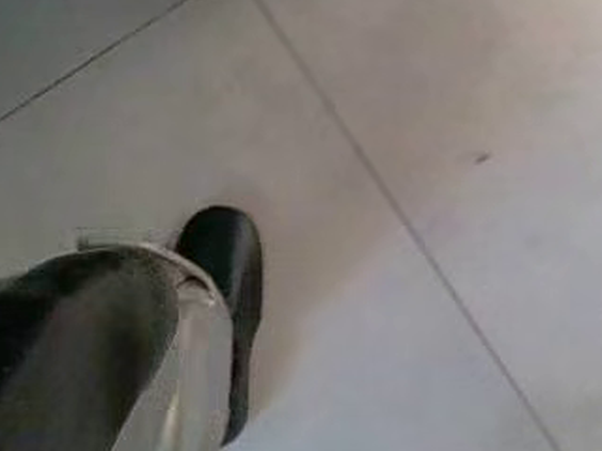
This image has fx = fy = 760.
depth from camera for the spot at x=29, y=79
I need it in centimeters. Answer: 65.1cm
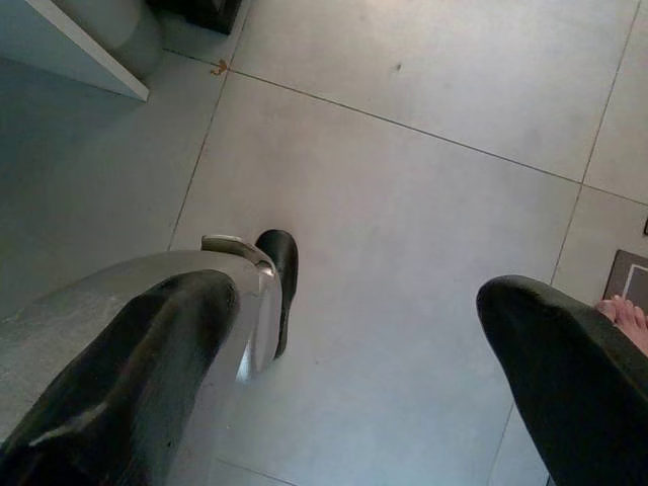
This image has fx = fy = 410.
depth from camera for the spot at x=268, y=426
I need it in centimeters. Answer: 66.0cm
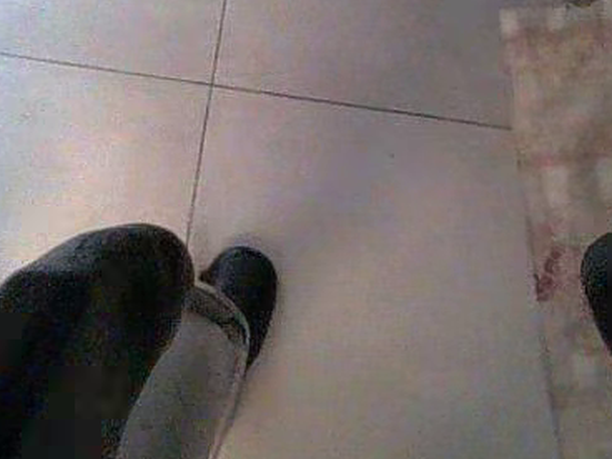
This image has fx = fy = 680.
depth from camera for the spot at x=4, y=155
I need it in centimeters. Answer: 64.2cm
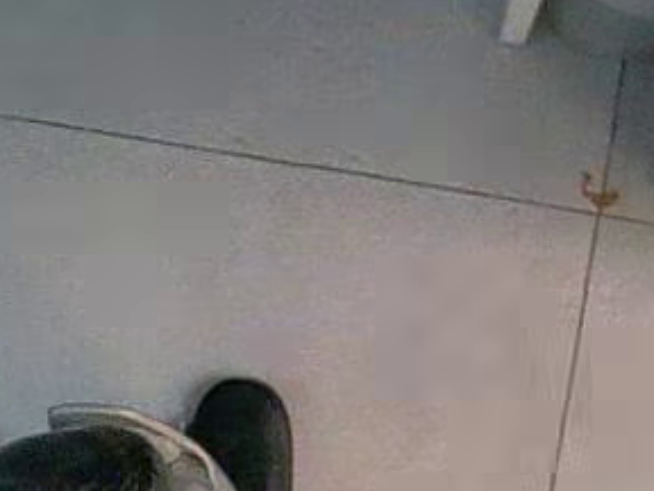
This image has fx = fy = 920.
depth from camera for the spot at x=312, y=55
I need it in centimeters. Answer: 66.0cm
